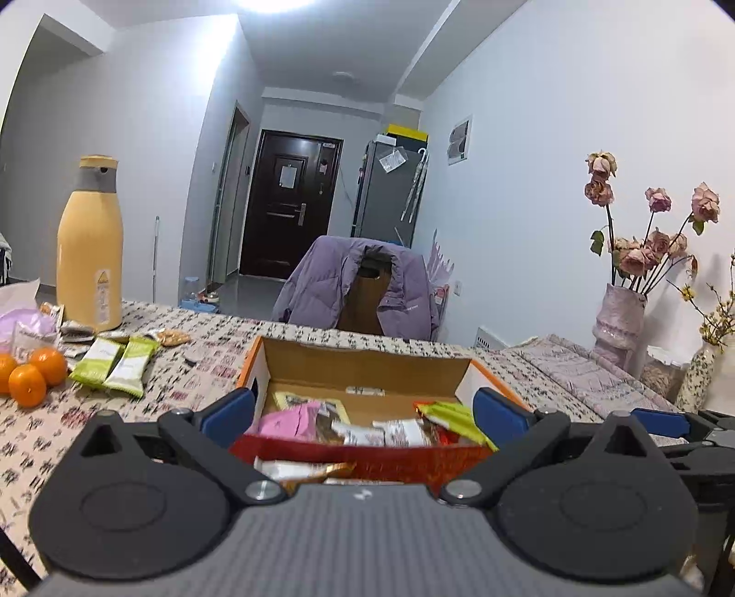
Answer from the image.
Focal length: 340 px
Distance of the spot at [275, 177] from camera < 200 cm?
No.
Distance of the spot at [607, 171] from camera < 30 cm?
No.
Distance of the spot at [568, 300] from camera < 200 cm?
Yes.
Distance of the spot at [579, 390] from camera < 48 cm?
No.
